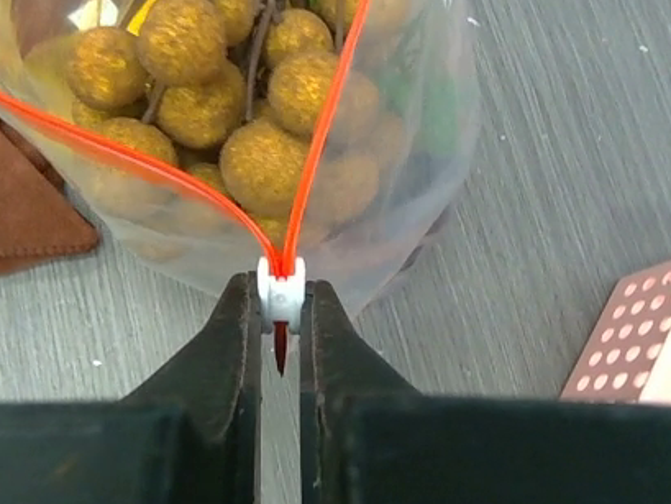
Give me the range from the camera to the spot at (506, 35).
Close to 0.400 metres.
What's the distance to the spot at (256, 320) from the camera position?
Estimated at 0.117 metres.
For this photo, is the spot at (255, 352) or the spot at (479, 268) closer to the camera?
That's the spot at (255, 352).
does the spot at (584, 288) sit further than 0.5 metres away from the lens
No
